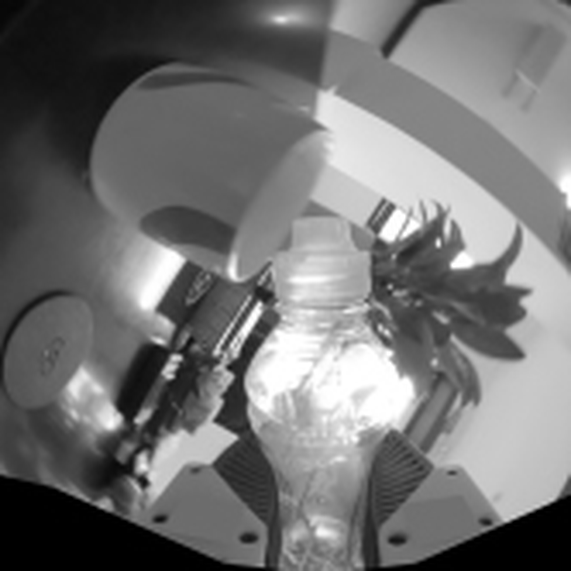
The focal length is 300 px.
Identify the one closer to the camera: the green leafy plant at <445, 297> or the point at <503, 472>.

The green leafy plant at <445, 297>.

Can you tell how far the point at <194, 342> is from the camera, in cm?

44 centimeters.

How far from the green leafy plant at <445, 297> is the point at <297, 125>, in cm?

43 centimeters.

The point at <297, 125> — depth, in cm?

10 centimeters.

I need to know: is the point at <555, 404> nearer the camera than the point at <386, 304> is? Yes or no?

No.

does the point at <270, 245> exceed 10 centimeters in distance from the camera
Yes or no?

Yes.

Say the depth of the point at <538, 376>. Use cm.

228 centimeters.

